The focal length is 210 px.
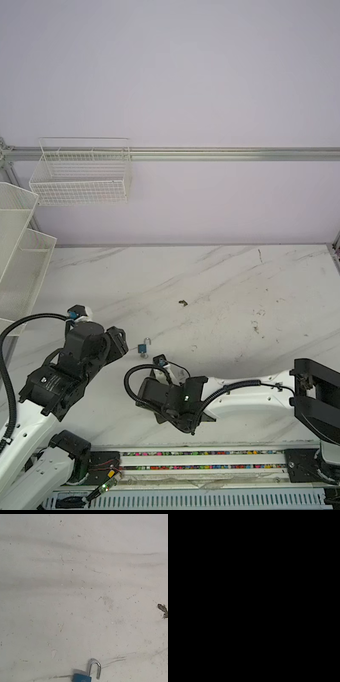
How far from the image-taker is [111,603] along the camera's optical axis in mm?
346

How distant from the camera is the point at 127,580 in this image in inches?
14.94

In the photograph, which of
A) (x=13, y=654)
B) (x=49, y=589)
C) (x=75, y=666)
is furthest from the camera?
(x=49, y=589)

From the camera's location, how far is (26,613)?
0.284 meters

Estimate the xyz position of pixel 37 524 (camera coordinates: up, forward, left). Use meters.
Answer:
(0.100, 0.344, 0.067)

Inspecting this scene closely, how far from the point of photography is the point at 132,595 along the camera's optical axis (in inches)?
14.60

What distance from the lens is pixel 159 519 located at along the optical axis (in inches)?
19.11

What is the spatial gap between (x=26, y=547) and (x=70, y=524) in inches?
3.56

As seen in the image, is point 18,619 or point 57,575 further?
point 57,575

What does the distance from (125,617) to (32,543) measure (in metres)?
0.177

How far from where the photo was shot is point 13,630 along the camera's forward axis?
0.269 metres

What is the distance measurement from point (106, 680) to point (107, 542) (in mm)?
226

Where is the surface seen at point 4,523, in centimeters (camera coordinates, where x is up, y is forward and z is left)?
(9.3, 32.1, 10.9)

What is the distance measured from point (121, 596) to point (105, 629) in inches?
2.61

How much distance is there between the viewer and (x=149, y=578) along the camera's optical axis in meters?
0.407

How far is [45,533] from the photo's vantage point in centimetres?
34.3

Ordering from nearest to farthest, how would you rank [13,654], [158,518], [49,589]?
1. [13,654]
2. [49,589]
3. [158,518]

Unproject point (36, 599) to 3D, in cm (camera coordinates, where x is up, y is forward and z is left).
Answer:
(-0.4, 29.7, 6.3)

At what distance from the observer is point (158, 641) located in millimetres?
358

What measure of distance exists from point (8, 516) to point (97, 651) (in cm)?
22.0

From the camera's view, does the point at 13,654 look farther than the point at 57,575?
No

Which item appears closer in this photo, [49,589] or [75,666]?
[75,666]

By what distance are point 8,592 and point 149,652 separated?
0.766 feet
